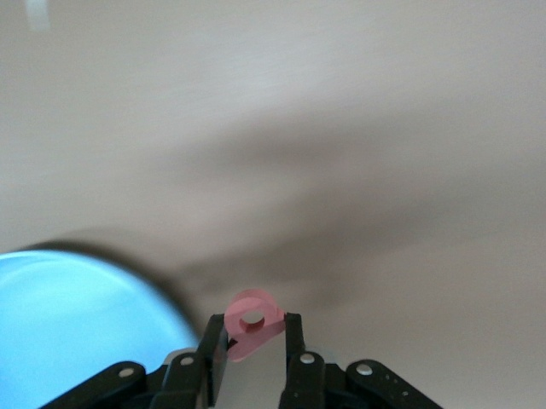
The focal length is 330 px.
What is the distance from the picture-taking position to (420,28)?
0.193 metres

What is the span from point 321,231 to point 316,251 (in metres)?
0.016

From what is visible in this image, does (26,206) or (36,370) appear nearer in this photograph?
(26,206)

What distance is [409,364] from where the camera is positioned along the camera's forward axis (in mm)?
258

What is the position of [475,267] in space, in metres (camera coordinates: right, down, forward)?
(0.143, 0.042, 0.235)

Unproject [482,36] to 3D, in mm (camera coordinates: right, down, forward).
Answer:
(122, -102, 194)

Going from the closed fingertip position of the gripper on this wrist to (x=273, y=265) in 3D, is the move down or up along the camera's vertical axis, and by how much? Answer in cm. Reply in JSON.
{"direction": "up", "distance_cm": 2.1}

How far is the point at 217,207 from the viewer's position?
22.5 centimetres

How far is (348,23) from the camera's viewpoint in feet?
0.633

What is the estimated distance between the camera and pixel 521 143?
0.211 meters

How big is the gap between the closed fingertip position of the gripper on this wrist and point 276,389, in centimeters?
13.3

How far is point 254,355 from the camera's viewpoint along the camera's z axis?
257mm

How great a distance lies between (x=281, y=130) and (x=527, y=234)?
0.185 m

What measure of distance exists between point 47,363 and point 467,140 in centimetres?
34.2

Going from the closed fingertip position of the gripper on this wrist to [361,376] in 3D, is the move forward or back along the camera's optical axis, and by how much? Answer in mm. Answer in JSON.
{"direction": "back", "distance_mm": 58}

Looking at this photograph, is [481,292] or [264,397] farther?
[264,397]

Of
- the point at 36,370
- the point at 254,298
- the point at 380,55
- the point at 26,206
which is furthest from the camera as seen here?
the point at 36,370

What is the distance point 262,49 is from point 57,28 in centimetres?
12.3

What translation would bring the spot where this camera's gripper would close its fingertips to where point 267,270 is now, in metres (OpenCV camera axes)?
(0.004, -0.017, 0.074)

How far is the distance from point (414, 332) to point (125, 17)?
29.0 centimetres

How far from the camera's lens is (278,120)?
0.209 metres

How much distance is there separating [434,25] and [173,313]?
0.248 m

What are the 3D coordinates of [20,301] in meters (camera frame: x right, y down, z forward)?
(-0.184, 0.067, 0.236)

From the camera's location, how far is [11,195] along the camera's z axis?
0.224 meters

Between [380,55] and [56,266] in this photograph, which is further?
[56,266]

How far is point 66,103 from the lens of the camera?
208mm

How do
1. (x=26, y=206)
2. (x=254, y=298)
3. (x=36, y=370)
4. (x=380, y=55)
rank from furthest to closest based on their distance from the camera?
(x=36, y=370) → (x=26, y=206) → (x=380, y=55) → (x=254, y=298)
